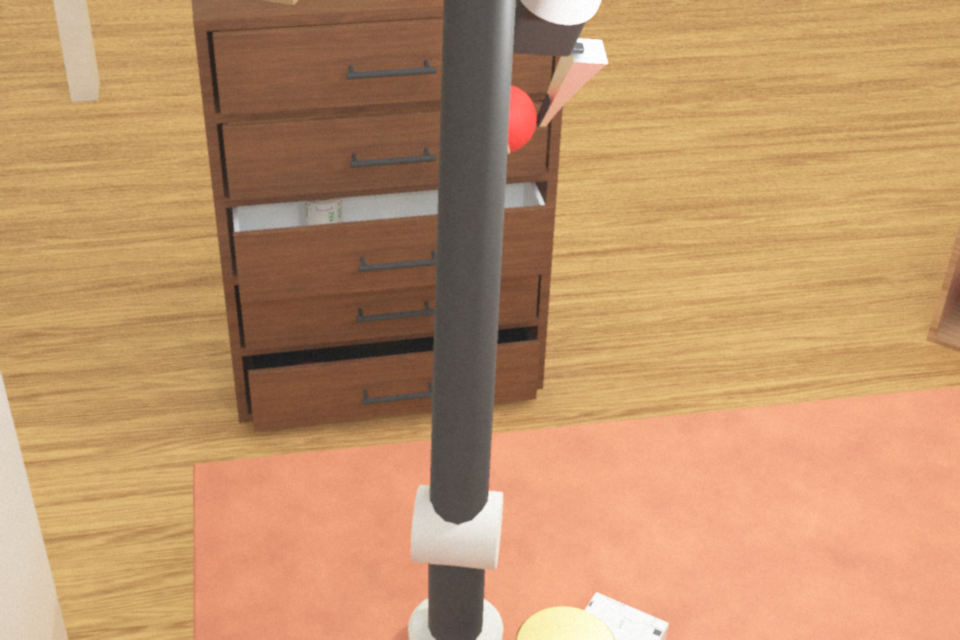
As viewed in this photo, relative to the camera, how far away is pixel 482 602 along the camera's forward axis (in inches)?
43.26

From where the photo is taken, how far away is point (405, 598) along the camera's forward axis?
119.7 cm

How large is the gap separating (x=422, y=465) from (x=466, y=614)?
27.4 centimetres

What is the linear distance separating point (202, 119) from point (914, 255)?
1.79 m

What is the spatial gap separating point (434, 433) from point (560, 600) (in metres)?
0.28

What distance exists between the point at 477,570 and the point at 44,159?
2.43 metres

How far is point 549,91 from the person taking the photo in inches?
46.82

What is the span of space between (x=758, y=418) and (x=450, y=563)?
1.648 ft

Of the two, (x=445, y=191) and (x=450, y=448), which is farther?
(x=450, y=448)

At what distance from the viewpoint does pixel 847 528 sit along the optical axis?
1283 millimetres

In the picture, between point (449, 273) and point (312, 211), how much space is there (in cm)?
131.4

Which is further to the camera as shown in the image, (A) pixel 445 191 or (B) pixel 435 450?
(B) pixel 435 450

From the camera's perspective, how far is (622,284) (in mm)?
2805

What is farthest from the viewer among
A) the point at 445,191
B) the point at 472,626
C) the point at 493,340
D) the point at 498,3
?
the point at 472,626

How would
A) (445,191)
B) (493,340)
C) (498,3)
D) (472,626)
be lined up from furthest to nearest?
(472,626), (493,340), (445,191), (498,3)

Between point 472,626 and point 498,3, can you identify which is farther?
point 472,626

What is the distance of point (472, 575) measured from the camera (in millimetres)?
1063

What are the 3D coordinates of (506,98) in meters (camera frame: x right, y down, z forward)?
(0.018, -0.150, 0.878)

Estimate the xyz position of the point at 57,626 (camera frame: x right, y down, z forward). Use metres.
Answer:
(-0.460, 0.334, 1.413)

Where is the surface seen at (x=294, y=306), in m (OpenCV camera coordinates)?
(-0.324, -0.024, 2.268)

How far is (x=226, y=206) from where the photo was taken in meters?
2.14

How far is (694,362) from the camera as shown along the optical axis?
8.508 ft

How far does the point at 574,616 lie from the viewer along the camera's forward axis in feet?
3.35
